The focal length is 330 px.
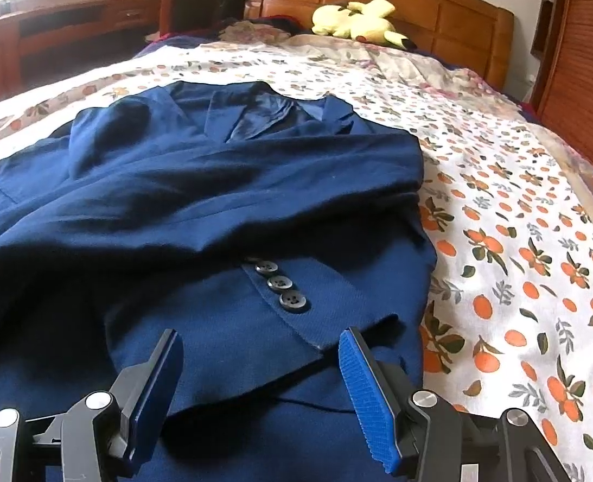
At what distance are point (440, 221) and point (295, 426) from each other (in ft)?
0.865

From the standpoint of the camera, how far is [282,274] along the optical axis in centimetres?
19.7

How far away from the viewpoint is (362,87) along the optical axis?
2.473 feet

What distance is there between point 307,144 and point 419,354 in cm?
25.8

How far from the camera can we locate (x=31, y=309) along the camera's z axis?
5.41 inches

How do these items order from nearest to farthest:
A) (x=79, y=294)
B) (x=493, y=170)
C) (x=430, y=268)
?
(x=79, y=294), (x=430, y=268), (x=493, y=170)

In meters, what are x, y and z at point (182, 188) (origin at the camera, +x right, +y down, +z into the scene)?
(-0.089, -0.042, 0.250)

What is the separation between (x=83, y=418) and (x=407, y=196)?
0.281m

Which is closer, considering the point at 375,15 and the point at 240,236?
the point at 240,236

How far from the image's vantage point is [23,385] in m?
0.108

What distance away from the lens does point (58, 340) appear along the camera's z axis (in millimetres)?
133

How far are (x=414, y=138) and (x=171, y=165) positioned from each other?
332mm

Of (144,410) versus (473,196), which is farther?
(473,196)

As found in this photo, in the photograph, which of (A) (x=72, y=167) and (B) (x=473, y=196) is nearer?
(A) (x=72, y=167)

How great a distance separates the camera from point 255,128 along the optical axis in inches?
16.75

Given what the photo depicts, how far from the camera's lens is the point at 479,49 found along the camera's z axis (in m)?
1.380

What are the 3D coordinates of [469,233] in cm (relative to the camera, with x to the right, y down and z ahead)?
(18.0, -0.9, 31.4)

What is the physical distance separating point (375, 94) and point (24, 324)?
790 millimetres

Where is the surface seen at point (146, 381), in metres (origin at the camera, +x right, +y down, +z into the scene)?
(-0.041, 0.039, 0.080)

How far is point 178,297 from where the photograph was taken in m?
0.166

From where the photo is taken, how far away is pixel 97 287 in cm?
15.6

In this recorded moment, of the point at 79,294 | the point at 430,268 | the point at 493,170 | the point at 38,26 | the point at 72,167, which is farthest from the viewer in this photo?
the point at 38,26

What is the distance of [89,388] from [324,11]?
176.7cm
